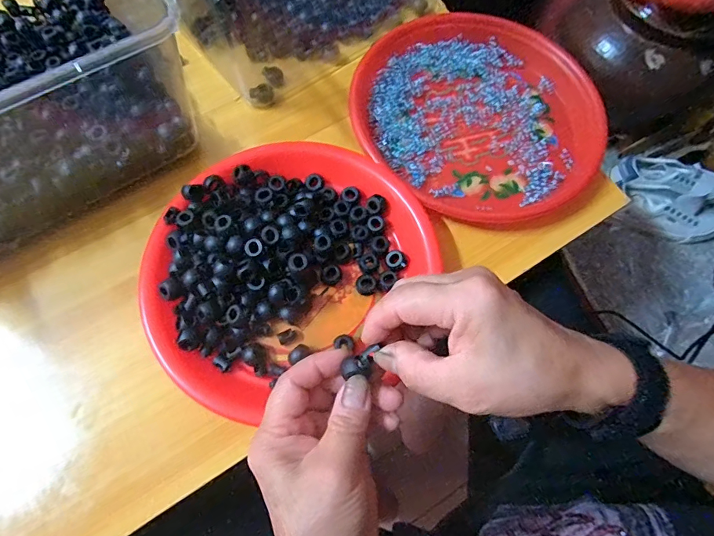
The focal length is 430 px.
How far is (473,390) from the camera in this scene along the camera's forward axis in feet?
0.686

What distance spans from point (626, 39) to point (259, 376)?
2.844ft

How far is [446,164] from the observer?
16.00 inches

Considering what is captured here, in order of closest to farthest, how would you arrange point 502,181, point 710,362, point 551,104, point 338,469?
point 338,469
point 502,181
point 551,104
point 710,362

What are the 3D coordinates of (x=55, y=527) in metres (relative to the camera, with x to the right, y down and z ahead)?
(-0.207, 0.178, 0.293)

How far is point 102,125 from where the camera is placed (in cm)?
35.6

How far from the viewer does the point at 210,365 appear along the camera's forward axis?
321mm

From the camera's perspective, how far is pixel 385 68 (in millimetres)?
434

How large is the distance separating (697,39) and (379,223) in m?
0.759

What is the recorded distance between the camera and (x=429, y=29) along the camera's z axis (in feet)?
1.471

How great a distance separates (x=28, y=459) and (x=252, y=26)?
1.454ft

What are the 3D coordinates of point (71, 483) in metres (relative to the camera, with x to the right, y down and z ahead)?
(-0.203, 0.153, 0.304)

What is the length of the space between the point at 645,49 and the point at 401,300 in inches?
32.71

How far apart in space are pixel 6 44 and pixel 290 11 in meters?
0.282

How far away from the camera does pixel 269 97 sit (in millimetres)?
424

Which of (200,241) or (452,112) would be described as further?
(452,112)

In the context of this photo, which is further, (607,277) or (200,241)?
(607,277)

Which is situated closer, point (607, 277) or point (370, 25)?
point (370, 25)

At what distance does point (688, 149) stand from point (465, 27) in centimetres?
81.8

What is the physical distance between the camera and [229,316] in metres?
0.320

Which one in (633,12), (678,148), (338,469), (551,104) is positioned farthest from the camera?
(678,148)

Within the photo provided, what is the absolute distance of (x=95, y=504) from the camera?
301mm

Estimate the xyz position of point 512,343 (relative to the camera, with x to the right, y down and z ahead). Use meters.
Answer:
(0.073, 0.036, 0.202)
